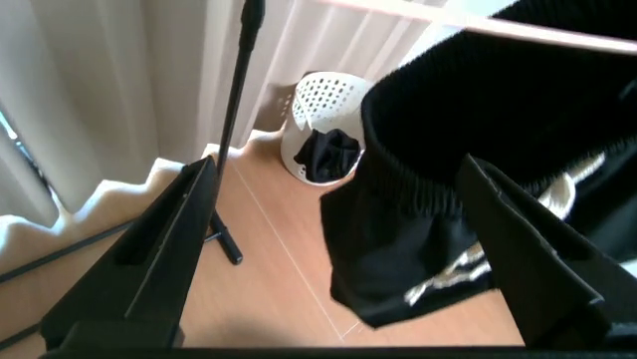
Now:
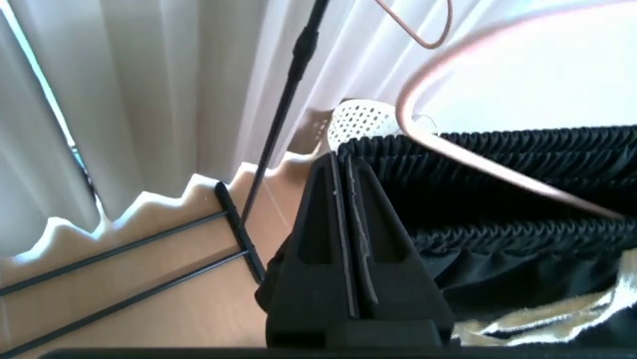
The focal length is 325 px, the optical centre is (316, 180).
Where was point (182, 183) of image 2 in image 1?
[145, 169]
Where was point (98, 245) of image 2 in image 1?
[59, 240]
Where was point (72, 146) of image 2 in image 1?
[14, 139]
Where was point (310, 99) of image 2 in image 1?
[270, 74]
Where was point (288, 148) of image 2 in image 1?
[253, 126]
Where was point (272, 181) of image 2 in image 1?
[240, 161]
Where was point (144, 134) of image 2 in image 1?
[96, 119]
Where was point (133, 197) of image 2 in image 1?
[93, 187]
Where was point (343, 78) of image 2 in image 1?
[303, 49]
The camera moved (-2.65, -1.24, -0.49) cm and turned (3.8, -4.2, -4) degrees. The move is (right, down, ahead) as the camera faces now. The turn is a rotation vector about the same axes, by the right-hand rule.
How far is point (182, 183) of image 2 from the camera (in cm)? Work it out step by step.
In image 1: (145, 169)
Lens distortion: small
With the camera's turn undone = (145, 169) rotated by (-3.8, 4.2, 4) degrees = (175, 180)
Disparity in x = 175 - 182 = -7 px, too small to triangulate
Estimated depth: about 116.8 cm
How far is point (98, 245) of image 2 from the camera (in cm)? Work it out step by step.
In image 1: (59, 240)
Lens distortion: small
With the camera's turn undone = (59, 240) rotated by (-3.8, 4.2, 4) degrees = (89, 242)
Disparity in x = 89 - 98 = -9 px, too small to triangulate
Estimated depth: about 104.0 cm
